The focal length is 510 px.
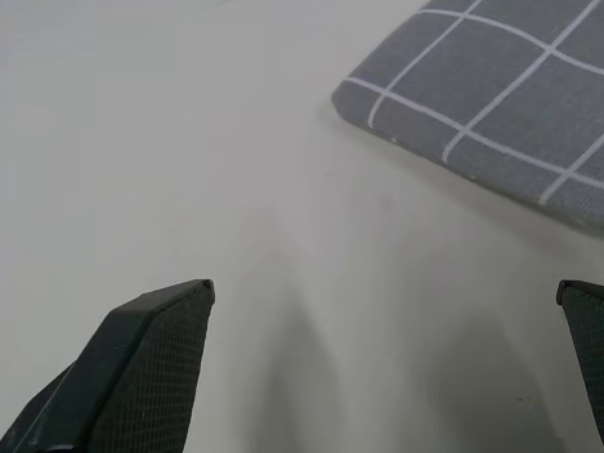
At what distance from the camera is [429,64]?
0.17 meters

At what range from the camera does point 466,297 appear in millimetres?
117

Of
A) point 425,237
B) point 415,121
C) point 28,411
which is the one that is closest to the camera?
point 28,411

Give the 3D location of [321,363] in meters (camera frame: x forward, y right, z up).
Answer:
(0.120, 0.005, -0.033)

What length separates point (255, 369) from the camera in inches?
4.86

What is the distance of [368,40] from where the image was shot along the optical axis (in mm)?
198

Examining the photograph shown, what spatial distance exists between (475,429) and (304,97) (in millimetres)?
130

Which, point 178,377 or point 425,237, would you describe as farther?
point 425,237

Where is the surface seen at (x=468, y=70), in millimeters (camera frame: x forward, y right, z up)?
(163, 54, 50)

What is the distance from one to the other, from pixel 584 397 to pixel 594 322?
0.02 meters

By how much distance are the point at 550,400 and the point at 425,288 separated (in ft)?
0.12

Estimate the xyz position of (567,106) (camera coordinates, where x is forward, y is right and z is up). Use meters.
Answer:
(0.139, 0.075, 0.034)

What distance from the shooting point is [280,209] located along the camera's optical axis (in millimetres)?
156

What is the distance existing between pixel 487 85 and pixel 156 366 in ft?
0.42

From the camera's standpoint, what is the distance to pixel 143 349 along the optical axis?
0.07 metres

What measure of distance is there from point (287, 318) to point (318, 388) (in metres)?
0.02

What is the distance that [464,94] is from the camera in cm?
15.6

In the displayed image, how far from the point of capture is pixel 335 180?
15.6 centimetres

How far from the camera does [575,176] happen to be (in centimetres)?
12.3

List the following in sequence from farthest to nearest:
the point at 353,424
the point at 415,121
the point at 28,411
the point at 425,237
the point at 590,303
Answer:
the point at 415,121 → the point at 425,237 → the point at 353,424 → the point at 590,303 → the point at 28,411

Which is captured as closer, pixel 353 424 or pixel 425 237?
pixel 353 424

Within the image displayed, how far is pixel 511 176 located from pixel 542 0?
0.08 m
